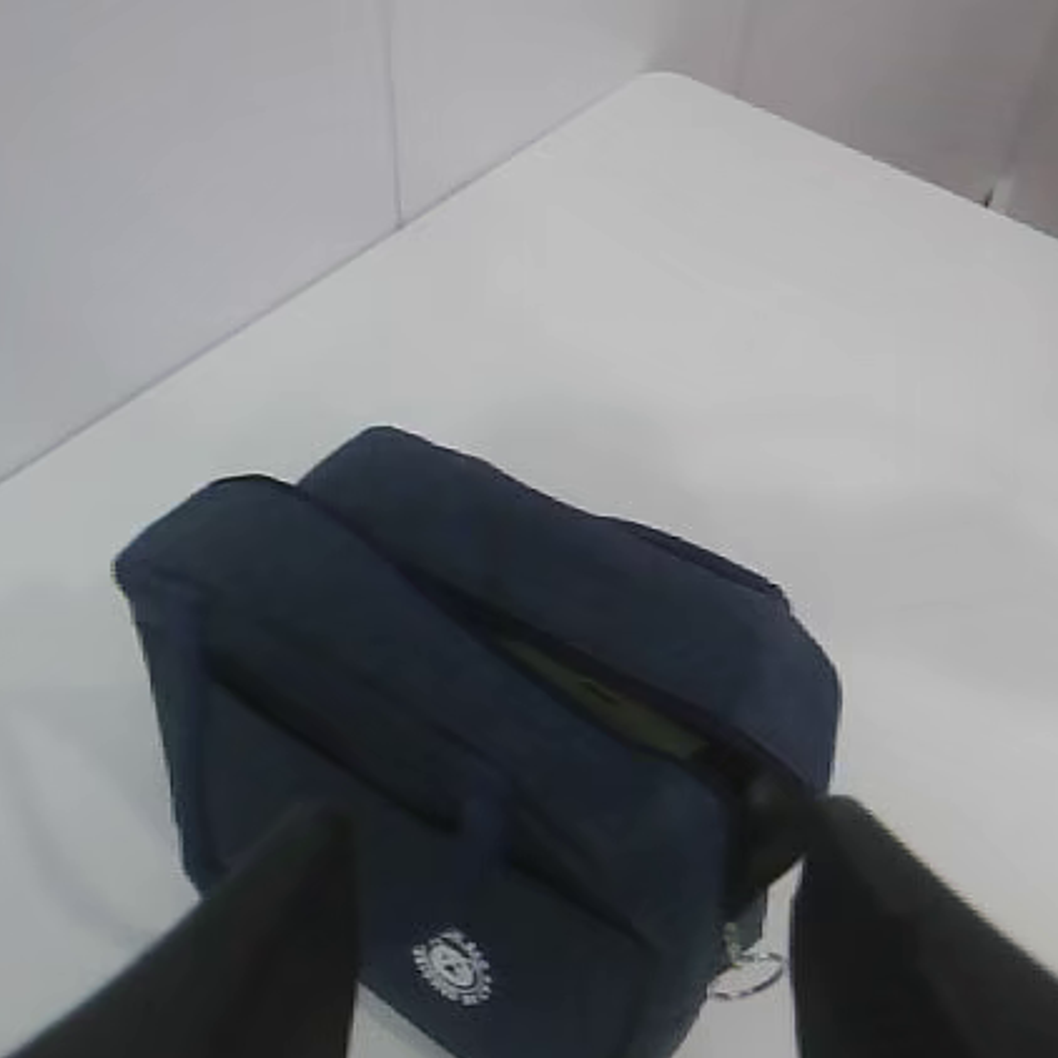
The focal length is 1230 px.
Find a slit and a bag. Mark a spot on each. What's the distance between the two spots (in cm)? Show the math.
Slit: pixel (602, 693), depth ≈ 37.2 cm
Bag: pixel (475, 728), depth ≈ 34.9 cm
Gap in the image plane ≈ 3.8 cm
Depth gap = 37.2 - 34.9 = 2.3 cm
Total distance = sqrt(gap in the image plane^2 + depth gap^2) = sqrt(3.8^2 + 2.3^2) = 4.4 cm
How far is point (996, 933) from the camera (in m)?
0.090
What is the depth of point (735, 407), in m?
0.718
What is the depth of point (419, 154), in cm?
78.8
